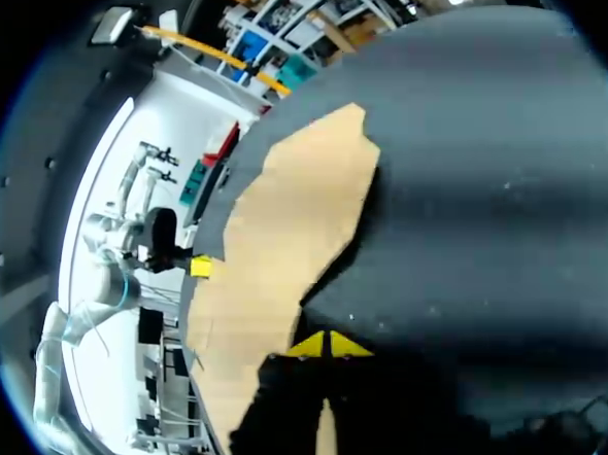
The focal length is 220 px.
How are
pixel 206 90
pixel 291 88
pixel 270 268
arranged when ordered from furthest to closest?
pixel 206 90 → pixel 291 88 → pixel 270 268

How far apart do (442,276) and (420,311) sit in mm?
18

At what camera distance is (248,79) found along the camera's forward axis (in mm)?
2639

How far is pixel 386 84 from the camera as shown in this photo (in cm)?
16.4

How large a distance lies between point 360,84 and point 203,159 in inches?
55.36

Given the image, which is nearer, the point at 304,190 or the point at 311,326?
the point at 311,326

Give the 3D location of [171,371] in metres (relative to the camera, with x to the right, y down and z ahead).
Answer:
(-2.341, 2.304, 2.531)

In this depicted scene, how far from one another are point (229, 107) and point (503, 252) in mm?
3705

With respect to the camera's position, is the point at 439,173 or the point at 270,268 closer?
the point at 439,173

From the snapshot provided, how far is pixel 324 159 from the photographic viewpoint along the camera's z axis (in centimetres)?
18.5

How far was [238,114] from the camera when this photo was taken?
3.076 metres

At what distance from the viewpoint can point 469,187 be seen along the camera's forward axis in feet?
0.257

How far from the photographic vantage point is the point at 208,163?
4.528 ft

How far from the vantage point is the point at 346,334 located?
10.2 cm

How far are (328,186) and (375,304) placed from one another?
0.097 metres

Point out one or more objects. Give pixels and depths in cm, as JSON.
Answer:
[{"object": "box", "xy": [290, 213], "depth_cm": 19.2}]

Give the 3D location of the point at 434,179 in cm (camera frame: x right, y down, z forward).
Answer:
(6.7, -2.7, 9.6)

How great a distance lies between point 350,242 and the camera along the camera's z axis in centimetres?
12.6
